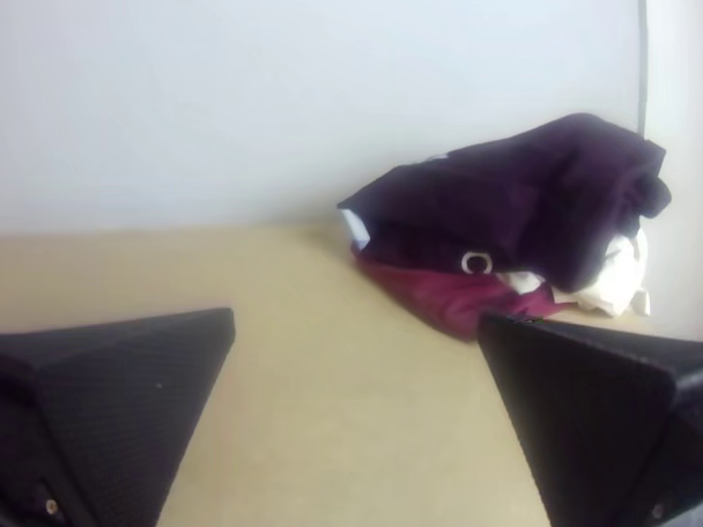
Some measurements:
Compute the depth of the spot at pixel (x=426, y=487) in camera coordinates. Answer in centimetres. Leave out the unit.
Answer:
19.9
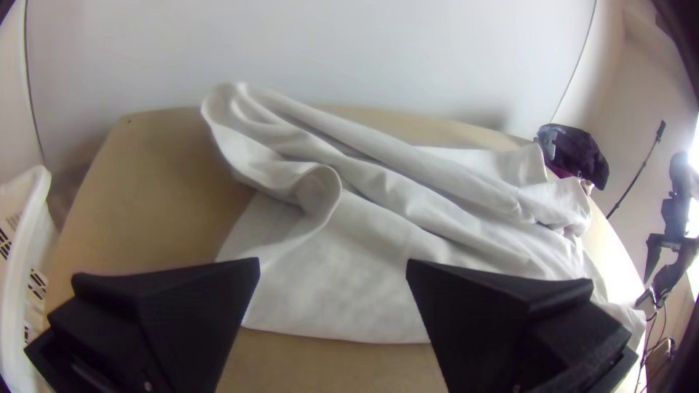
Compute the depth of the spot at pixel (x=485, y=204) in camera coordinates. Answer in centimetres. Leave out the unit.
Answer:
25.3
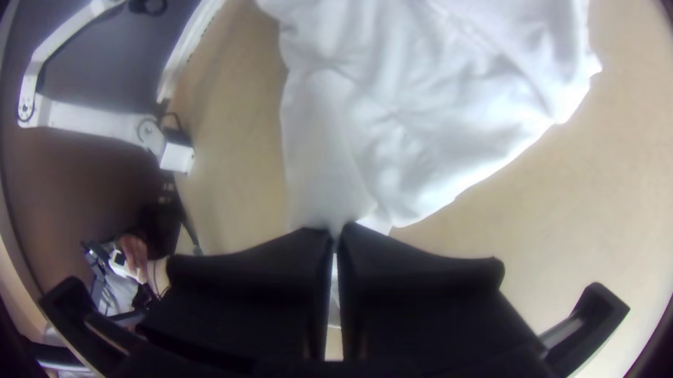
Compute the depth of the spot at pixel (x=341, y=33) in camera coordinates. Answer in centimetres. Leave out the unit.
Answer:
22.8
